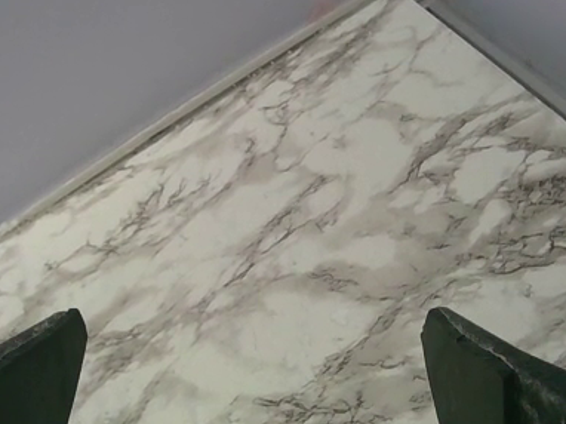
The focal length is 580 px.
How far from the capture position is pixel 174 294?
49.4cm

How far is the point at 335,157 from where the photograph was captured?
511 millimetres

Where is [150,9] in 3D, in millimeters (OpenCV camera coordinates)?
(-135, -205, 599)

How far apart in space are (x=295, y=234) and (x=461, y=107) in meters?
0.173

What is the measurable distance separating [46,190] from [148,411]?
35.0 cm

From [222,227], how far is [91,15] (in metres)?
0.257

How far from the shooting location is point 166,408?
42.7 cm

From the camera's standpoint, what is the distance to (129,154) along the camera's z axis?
653 mm

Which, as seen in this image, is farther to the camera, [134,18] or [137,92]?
[137,92]

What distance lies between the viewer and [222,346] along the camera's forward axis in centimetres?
44.0

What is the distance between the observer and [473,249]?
1.315 ft

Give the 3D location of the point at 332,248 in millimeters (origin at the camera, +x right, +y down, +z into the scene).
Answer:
(39, 29, 453)

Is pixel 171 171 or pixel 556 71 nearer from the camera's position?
pixel 556 71

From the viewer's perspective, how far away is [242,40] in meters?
0.654

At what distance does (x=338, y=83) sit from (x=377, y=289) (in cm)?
23.8

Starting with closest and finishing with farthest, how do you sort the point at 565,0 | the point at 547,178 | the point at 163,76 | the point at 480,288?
the point at 480,288 → the point at 547,178 → the point at 565,0 → the point at 163,76

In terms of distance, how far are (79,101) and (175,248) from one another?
0.222 m

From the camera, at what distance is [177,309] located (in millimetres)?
483

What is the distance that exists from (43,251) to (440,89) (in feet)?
1.409

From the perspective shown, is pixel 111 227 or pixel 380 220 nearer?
pixel 380 220

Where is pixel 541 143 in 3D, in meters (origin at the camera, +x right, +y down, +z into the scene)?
(0.190, -0.050, 0.431)

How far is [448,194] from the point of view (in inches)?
17.24

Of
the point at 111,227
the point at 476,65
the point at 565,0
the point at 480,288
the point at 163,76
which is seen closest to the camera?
the point at 480,288
